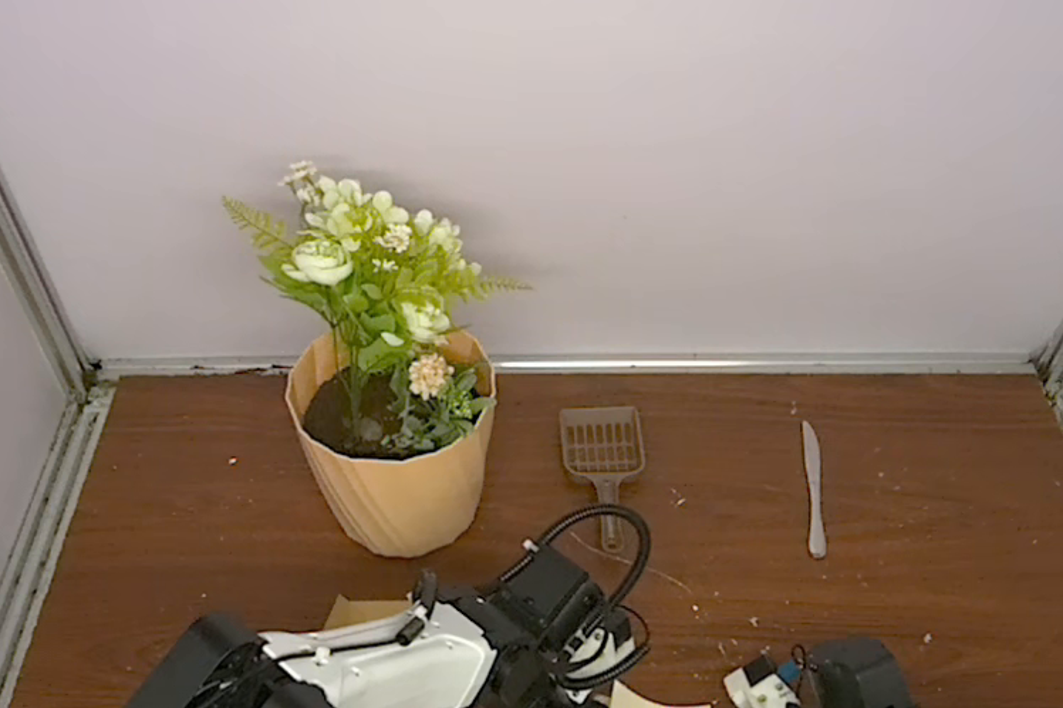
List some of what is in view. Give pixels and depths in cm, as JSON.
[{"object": "artificial green white plant", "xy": [391, 296], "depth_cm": 87.8}, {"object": "beige ribbed flower pot", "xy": [411, 505], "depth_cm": 96.6}]
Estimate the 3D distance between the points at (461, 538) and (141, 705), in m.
0.564
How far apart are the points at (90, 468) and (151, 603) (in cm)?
21.7
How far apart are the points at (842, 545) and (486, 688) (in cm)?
53.3
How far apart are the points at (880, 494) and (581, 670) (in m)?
0.486
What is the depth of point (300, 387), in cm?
99.8
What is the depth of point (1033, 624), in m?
1.021
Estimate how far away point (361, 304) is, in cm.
89.3
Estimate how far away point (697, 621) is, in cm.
101.4
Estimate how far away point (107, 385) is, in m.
1.257
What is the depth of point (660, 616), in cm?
102.2
